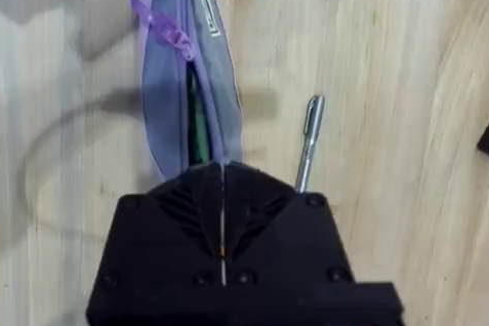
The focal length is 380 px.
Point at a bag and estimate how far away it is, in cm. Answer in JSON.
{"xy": [191, 106], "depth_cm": 27.9}
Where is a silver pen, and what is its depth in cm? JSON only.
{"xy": [316, 103], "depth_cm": 38.3}
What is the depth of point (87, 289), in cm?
39.2
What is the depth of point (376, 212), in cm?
42.4
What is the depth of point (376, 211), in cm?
42.4
